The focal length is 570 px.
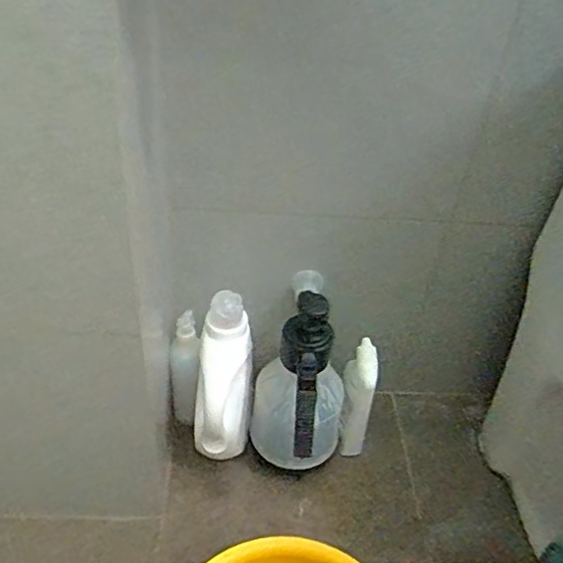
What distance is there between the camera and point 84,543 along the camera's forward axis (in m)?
0.817

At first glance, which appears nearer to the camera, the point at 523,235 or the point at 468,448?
the point at 523,235

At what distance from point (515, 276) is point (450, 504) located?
38.4 cm

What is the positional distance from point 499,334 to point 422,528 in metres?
0.330

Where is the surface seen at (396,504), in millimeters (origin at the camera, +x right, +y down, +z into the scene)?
(185, 359, 911)

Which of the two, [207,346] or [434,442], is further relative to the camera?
[434,442]

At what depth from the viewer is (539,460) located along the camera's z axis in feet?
2.968

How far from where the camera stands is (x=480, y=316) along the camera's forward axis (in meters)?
0.910

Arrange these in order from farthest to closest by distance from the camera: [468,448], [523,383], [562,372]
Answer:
[468,448] → [523,383] → [562,372]

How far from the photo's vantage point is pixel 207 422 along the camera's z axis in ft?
2.707

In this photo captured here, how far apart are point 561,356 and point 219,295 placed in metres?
0.480

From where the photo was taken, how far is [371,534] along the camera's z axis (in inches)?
34.50

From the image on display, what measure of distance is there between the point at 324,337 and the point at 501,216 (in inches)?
12.52

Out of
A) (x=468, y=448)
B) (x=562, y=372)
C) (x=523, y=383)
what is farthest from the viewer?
(x=468, y=448)

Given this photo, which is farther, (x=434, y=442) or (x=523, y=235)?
(x=434, y=442)

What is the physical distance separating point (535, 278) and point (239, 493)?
54.5 centimetres

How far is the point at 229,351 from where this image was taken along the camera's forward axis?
81.6 cm

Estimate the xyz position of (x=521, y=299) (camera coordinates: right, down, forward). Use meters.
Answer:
(0.362, 0.028, 0.854)

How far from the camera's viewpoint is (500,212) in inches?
32.18

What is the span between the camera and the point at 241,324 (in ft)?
2.660

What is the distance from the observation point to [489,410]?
957 mm

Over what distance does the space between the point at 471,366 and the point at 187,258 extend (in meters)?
0.504

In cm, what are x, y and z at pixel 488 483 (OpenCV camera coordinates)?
(34.5, 33.7, 94.4)
